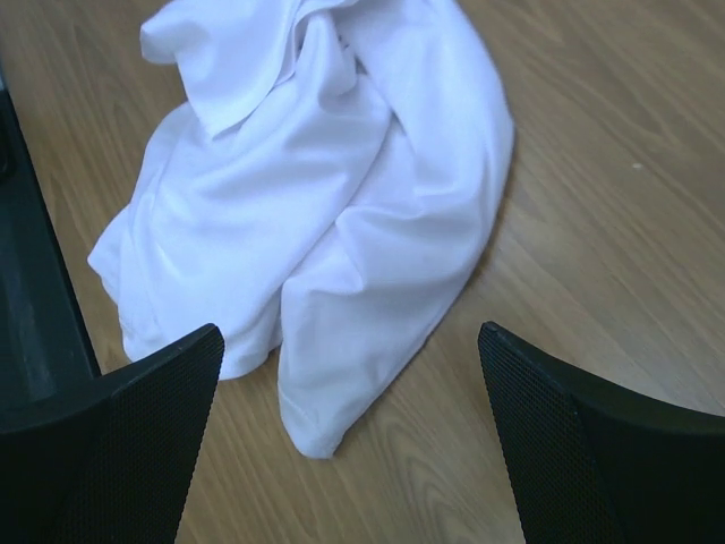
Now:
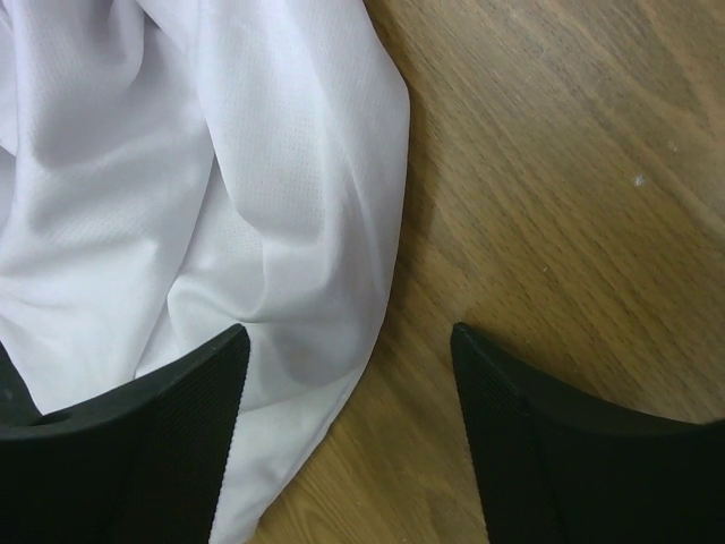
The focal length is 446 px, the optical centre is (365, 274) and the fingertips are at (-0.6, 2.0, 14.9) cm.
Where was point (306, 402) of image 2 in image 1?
[415, 312]
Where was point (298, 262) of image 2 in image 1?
[444, 195]
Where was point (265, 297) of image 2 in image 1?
[424, 209]
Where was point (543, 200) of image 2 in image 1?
[585, 176]
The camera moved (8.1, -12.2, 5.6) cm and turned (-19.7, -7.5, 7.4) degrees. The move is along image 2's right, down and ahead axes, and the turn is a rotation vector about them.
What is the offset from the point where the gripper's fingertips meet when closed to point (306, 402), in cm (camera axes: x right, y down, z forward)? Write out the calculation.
Same point in image 1: (415, 312)
Lens distortion: small
Without the rotation = (415, 312) rotated by (19.7, 7.5, -7.4) degrees = (473, 144)
Disparity in y = 144 - 402 = -258 px
Pixels from centre = 144 - 274 = -130 px
Depth = (focal length × move down - pixels from centre × move ahead) / disparity = (446 × (-12.2) - (-130) × 5.6) / (-258) = (-5441.2 - (-728)) / (-258) = -4713.2 / (-258) = 18.3 cm
Right of the camera = (x - centre x) × depth / focal length = (306 - 365) × 18.3 / 446 = -2.4 cm
Down from the camera = (y - centre y) × depth / focal length = (402 - 274) × 18.3 / 446 = 5.3 cm
Offset = (right, down, depth) - fingertips = (-2.4, 5.3, 18.3) - (-0.6, 2.0, 14.9) = (-1.8, 3.3, 3.4) cm
If I closed now, would that point be between the fingertips? no
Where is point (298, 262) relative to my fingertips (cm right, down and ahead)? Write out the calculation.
Same point in image 1: (444, 195)
Lens distortion: small
Without the rotation = (444, 195) rotated by (19.7, 7.5, -7.4) degrees = (498, -3)
Disparity in y = -3 - 262 = -265 px
Pixels from centre = -3 - 274 = -277 px
Depth = (focal length × move down - pixels from centre × move ahead) / disparity = (446 × (-12.2) - (-277) × 5.6) / (-265) = (-5441.2 - (-1551.2)) / (-265) = -3890 / (-265) = 14.7 cm
Right of the camera = (x - centre x) × depth / focal length = (298 - 365) × 14.7 / 446 = -2.2 cm
Down from the camera = (y - centre y) × depth / focal length = (262 - 274) × 14.7 / 446 = -0.4 cm
Offset = (right, down, depth) - fingertips = (-2.2, -0.4, 14.7) - (-0.6, 2.0, 14.9) = (-1.6, -2.4, -0.2) cm
If I closed now, would that point be between the fingertips? no
